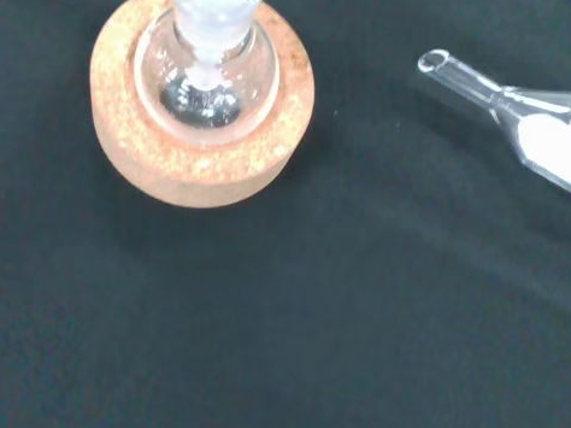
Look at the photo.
How far is point [324, 241] from where the picture was taken?

28.6 cm

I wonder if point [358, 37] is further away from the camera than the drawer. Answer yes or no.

No drawer in view, so I can't say.

How far away does point [16, 332] sit from the point where this was shot?

25.3 cm

